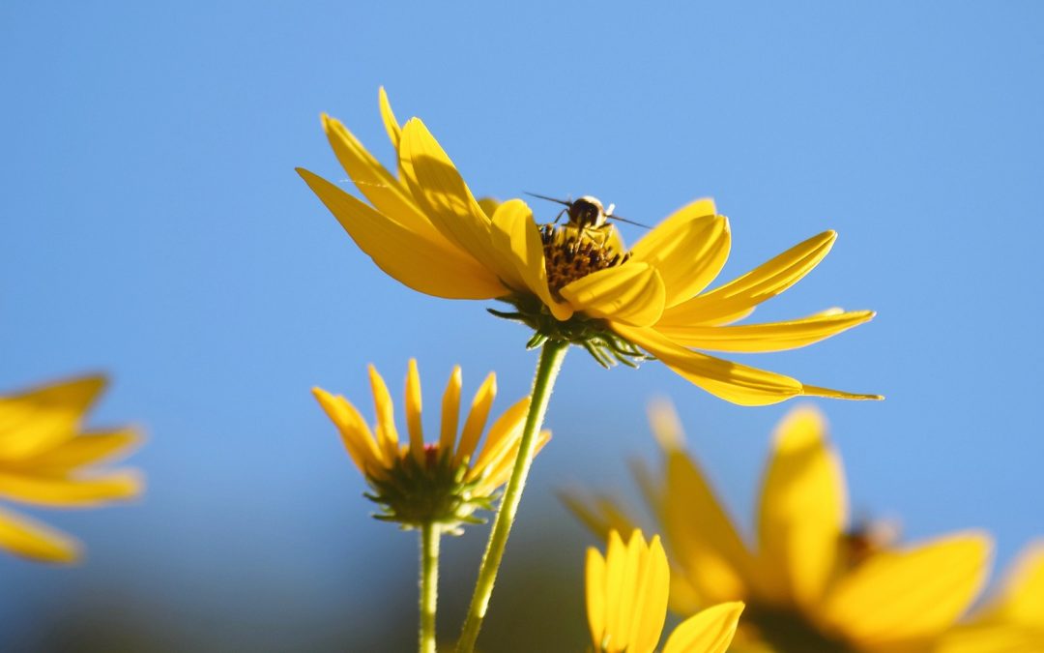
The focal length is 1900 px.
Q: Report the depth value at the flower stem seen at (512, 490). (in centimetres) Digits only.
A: 21.9
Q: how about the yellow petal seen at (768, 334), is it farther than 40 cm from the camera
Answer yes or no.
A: no
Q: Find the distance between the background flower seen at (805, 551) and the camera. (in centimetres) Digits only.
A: 27.8
